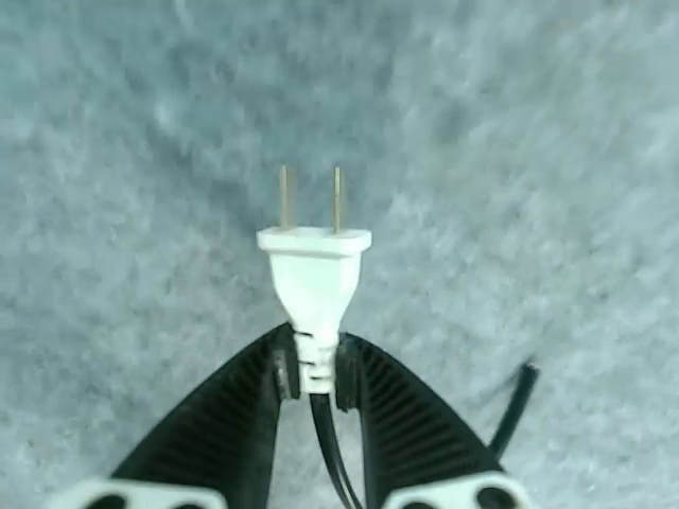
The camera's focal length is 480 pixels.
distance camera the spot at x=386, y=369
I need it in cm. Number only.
10.9

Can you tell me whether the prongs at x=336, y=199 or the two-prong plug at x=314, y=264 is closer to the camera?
two-prong plug

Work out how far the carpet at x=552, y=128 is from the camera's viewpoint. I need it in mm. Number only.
126

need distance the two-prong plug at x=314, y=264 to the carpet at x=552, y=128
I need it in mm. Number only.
73

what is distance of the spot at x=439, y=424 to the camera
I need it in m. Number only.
0.091

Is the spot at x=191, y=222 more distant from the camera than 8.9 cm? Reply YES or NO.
YES

